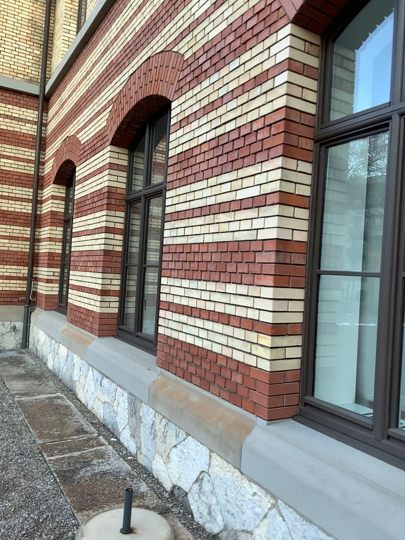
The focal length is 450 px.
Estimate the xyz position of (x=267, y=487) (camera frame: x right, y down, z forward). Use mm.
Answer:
(355, 1195, 2393)

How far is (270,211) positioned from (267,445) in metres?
1.34

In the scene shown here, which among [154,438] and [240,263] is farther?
[154,438]

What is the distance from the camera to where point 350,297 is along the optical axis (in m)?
2.97

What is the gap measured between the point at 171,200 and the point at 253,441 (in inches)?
81.4

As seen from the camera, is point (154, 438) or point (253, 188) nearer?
point (253, 188)

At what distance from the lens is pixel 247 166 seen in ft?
9.53

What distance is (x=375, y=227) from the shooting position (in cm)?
311

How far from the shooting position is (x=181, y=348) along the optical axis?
11.7 feet

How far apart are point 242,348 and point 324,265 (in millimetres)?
753

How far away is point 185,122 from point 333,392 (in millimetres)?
2384

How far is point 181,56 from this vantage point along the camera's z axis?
3.87 meters

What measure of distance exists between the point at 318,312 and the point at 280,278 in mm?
438

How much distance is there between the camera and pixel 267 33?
9.26ft

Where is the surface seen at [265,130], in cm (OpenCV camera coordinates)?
(40, -83, 277)

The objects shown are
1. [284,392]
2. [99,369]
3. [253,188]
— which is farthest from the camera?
[99,369]

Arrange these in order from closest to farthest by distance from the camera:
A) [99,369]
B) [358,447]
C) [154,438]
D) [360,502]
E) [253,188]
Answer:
1. [360,502]
2. [358,447]
3. [253,188]
4. [154,438]
5. [99,369]

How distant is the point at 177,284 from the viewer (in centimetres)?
365

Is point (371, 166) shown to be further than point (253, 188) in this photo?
Yes

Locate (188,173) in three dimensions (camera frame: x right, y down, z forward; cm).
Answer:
(-11, -74, 361)

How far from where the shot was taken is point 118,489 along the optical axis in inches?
130

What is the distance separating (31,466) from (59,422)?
86 cm

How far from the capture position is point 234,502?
8.64ft
